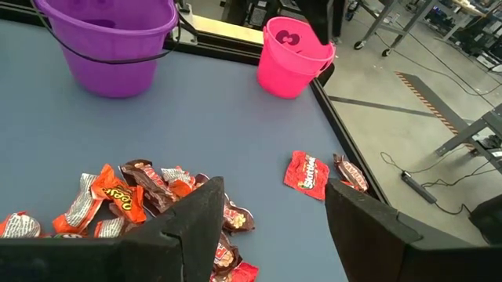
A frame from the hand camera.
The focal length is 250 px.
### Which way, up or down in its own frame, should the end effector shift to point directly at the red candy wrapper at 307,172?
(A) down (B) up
A

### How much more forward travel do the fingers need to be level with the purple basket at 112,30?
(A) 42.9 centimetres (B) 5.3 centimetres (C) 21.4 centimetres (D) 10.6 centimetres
C

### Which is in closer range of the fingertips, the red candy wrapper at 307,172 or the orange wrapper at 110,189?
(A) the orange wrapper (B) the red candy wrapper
A

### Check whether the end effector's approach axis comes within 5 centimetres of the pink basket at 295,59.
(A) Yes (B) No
B

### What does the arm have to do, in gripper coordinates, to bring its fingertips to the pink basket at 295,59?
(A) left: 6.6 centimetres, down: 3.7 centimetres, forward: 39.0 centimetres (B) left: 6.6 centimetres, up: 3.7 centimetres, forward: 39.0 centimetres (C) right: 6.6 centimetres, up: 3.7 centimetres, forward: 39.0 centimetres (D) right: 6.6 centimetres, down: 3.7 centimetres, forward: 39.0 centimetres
C

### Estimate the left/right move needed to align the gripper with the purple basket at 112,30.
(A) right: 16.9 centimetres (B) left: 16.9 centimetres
B

